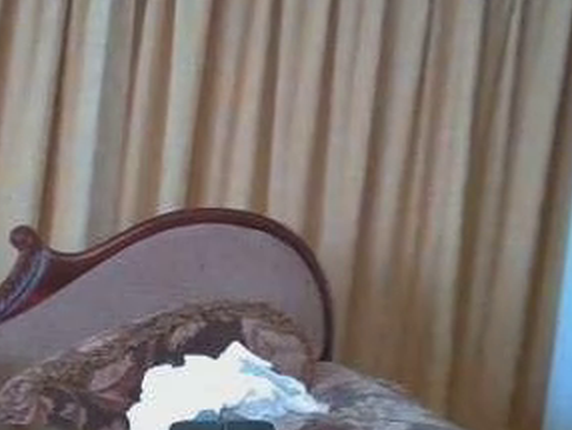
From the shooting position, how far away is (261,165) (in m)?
2.616

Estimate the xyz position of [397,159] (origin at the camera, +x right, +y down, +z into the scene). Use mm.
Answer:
(365, -186, 2714)

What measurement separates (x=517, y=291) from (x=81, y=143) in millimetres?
1571

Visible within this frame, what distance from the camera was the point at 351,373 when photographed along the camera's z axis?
1831 mm

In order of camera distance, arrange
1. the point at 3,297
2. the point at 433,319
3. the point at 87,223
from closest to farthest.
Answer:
the point at 3,297
the point at 87,223
the point at 433,319

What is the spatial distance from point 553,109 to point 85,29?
160.9 centimetres

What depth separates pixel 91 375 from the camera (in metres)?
1.653

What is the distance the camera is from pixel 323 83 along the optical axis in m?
2.669

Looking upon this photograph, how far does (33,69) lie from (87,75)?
0.558 ft

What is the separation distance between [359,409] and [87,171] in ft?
4.044

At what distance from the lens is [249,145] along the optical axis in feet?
8.527

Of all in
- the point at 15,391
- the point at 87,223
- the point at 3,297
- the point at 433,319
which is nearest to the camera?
the point at 15,391

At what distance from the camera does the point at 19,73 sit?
7.838ft

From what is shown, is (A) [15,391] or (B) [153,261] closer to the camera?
(A) [15,391]

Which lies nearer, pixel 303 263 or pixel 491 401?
pixel 303 263

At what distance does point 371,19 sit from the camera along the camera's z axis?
2690mm

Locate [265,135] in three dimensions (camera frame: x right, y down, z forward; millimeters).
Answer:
(-74, -263, 2621)

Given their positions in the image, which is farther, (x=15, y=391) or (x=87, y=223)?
(x=87, y=223)

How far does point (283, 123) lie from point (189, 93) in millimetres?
329

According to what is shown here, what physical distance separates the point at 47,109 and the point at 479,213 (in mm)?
1497

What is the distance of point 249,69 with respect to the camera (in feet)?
8.525

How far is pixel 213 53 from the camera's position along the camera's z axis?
256.9cm

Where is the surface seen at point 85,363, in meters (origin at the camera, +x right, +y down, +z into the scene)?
(-0.440, 0.325, 1.670)
